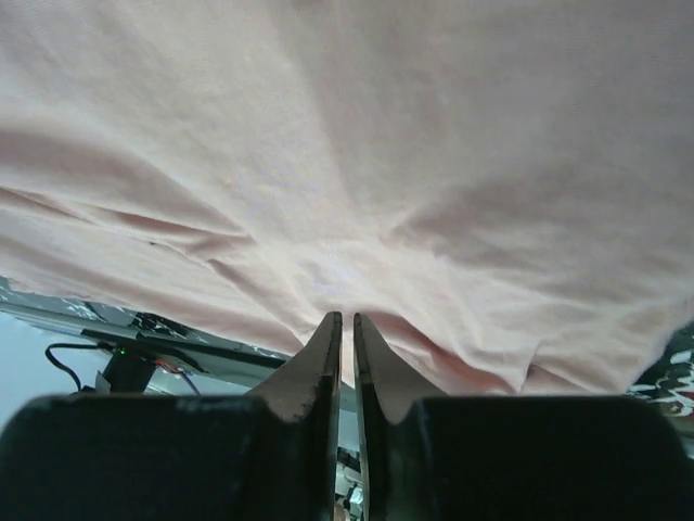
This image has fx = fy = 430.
Relative to the camera, the cloth at pixel 463,173 sits at a depth of 133 mm.
